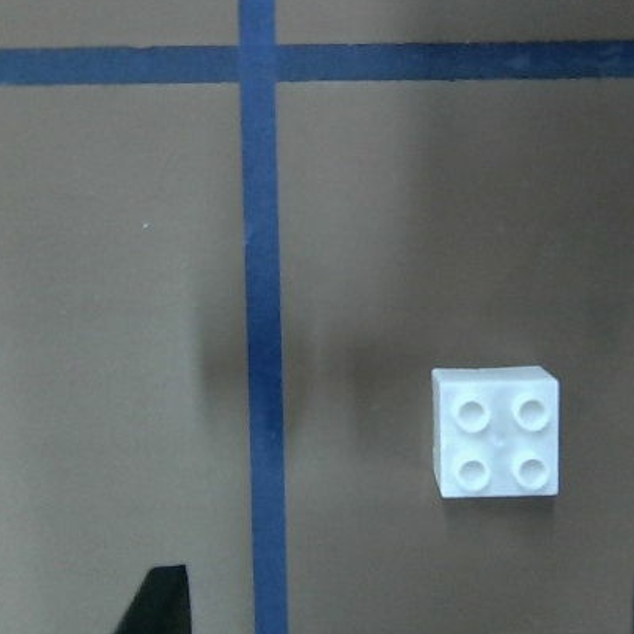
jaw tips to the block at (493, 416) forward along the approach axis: 3.4 cm.
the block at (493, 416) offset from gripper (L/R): 2.3 cm right.
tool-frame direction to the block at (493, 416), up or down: Up.
